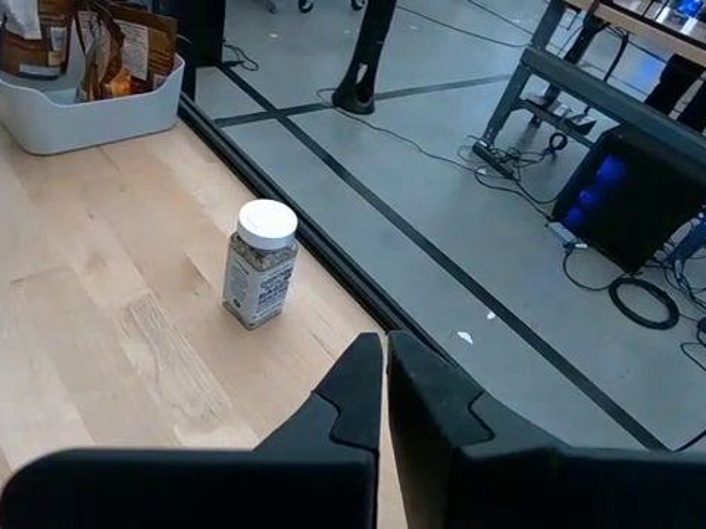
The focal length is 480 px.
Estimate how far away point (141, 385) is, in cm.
35.7
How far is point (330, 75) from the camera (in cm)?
289.3
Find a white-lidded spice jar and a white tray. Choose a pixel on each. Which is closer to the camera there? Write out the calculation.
White-lidded spice jar: pixel (262, 244), depth ≈ 35.2 cm
White tray: pixel (53, 125), depth ≈ 48.4 cm
Comparison: 35.2 < 48.4
Closer to the camera: white-lidded spice jar
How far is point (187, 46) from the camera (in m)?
2.502
